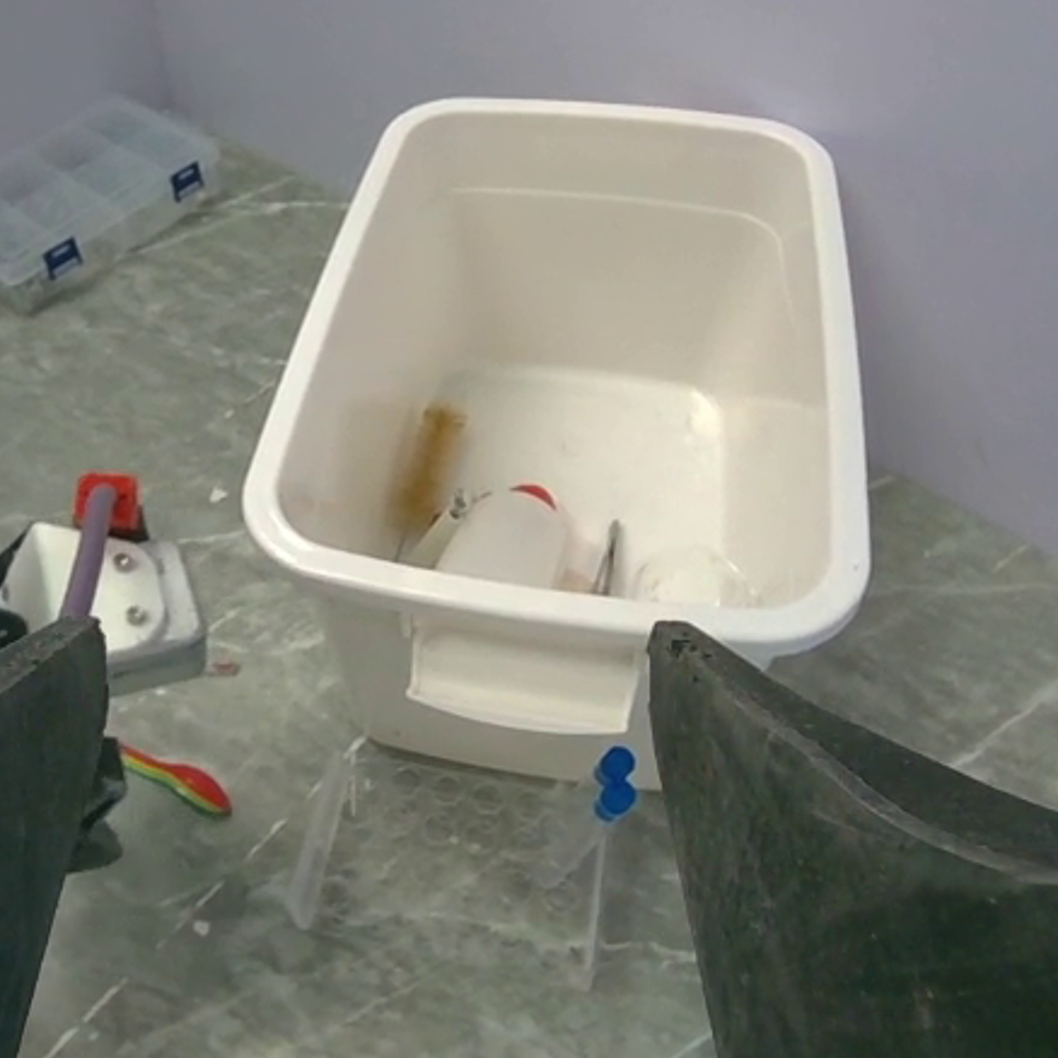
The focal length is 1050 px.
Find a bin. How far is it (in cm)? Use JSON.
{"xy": [300, 457], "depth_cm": 42.6}
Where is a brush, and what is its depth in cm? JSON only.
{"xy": [428, 464], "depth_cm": 58.8}
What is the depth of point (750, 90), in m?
0.55
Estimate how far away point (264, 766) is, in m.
0.52
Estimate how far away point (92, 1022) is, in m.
0.45
